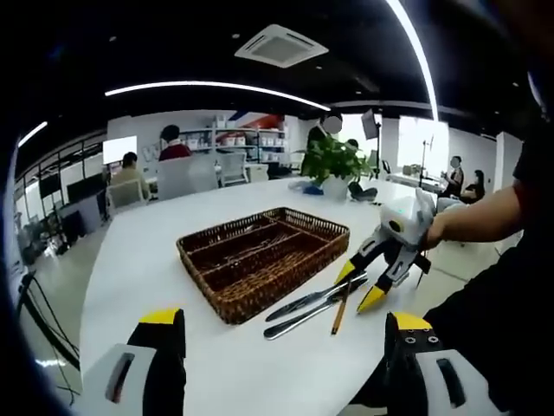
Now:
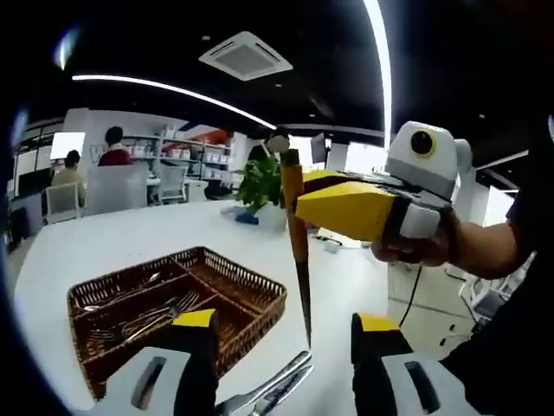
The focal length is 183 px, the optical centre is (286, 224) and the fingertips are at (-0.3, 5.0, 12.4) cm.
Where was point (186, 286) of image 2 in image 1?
[276, 231]
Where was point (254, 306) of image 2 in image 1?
[327, 239]
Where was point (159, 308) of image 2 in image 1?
[255, 246]
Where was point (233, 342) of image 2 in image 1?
[312, 256]
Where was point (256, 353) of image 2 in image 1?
[327, 270]
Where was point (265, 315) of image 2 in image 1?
[336, 242]
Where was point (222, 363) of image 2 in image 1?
[306, 268]
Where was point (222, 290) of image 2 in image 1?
[305, 229]
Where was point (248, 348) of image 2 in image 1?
[323, 265]
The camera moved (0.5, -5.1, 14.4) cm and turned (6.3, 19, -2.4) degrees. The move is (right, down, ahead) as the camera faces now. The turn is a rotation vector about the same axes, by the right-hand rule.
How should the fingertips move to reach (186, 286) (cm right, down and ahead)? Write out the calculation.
Match in image 1: (276, 231)
Lens distortion: too large to triangulate
Estimated depth ≈ 29.1 cm
Right of the camera ≈ -18.8 cm
Down from the camera ≈ 11.6 cm
Offset = (right, down, depth) - fingertips = (-18.8, 11.6, 29.1) - (-0.3, 5.0, 12.4) = (-18.5, 6.6, 16.7) cm
Between the fingers? no
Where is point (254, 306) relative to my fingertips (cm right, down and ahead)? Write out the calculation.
Match in image 1: (327, 239)
Lens distortion: too large to triangulate
Estimated depth ≈ 31.0 cm
Right of the camera ≈ -5.9 cm
Down from the camera ≈ 15.1 cm
Offset = (right, down, depth) - fingertips = (-5.9, 15.1, 31.0) - (-0.3, 5.0, 12.4) = (-5.6, 10.1, 18.6) cm
Between the fingers? no
